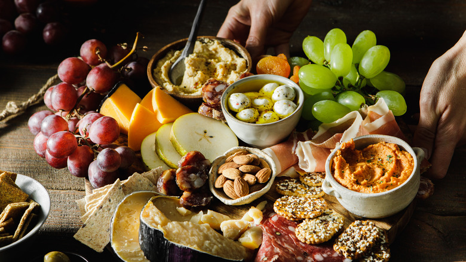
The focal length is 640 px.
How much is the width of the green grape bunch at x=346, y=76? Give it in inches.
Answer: 4.8 in or so.
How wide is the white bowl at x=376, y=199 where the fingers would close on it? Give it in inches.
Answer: Maybe 3.3 in.
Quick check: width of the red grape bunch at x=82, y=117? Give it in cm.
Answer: I'd say 8.8 cm.
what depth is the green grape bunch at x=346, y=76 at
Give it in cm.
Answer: Around 68.1 cm.
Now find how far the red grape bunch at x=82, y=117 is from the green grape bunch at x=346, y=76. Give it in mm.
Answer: Just about 289 mm.
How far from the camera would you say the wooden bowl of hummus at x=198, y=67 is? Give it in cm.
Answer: Its depth is about 71.5 cm.
